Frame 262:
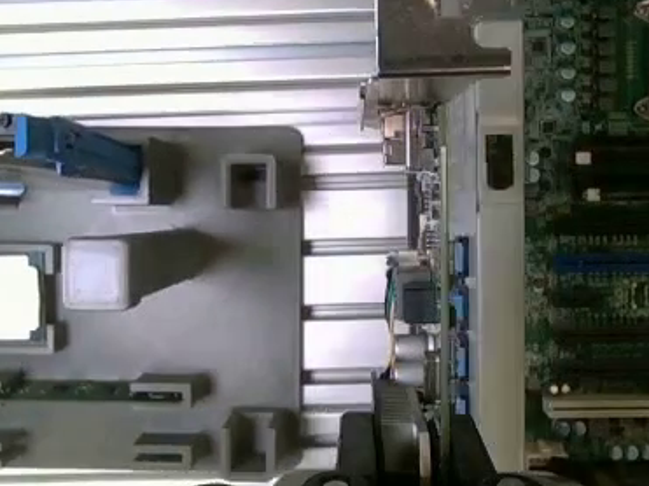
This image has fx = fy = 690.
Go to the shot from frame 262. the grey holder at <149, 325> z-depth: 41.9 cm
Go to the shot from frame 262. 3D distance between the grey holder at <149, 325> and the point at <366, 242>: 14.0 cm
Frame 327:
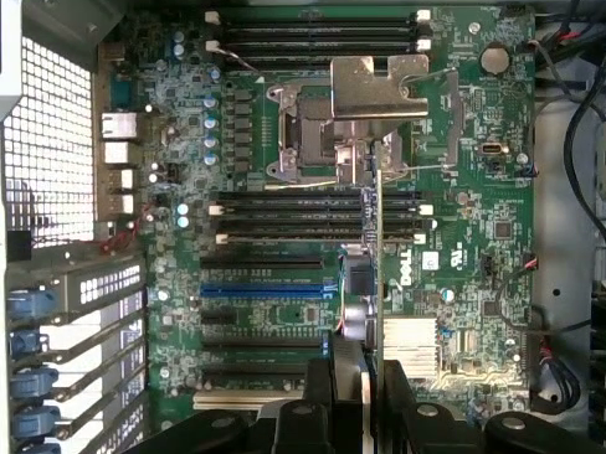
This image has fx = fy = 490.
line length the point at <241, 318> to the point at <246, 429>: 26.6 cm
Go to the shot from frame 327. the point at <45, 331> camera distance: 26.1 cm
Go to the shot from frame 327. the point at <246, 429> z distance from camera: 10.1 cm
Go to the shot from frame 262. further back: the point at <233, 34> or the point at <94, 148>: The point at <233, 34>
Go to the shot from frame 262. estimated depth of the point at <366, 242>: 41.8 cm
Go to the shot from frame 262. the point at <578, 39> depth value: 38.2 cm
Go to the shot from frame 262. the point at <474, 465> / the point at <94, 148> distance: 25.5 cm
